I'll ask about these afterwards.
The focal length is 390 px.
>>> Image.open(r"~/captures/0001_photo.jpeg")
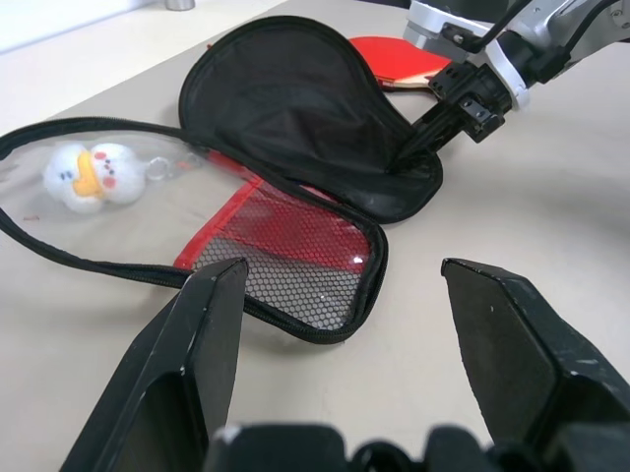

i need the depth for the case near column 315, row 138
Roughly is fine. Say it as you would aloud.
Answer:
Thirty-five centimetres
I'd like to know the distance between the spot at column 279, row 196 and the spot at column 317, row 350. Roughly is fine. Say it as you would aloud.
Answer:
Thirteen centimetres
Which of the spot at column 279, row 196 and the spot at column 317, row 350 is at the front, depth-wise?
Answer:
The spot at column 317, row 350
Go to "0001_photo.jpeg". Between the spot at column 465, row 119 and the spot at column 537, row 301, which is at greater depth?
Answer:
The spot at column 465, row 119
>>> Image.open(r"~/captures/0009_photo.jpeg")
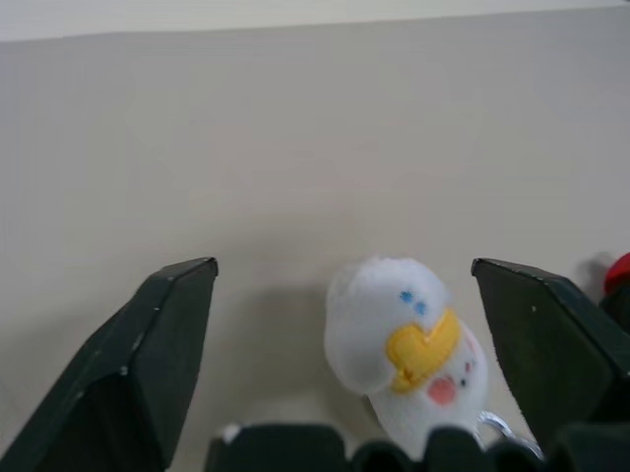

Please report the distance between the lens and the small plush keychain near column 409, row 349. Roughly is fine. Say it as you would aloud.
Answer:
Thirteen centimetres
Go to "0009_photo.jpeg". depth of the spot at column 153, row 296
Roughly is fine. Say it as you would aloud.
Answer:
Seven centimetres
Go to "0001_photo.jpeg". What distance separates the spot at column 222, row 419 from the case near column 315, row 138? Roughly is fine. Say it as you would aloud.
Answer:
Thirty centimetres
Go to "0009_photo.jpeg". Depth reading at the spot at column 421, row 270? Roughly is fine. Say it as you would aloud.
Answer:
Fourteen centimetres
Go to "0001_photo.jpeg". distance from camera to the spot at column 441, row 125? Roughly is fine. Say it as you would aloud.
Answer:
Thirty centimetres
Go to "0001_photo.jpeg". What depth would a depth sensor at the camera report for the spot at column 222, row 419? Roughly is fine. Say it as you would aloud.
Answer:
Seven centimetres
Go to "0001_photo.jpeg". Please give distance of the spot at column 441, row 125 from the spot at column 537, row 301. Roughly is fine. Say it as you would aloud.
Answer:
Twenty-six centimetres
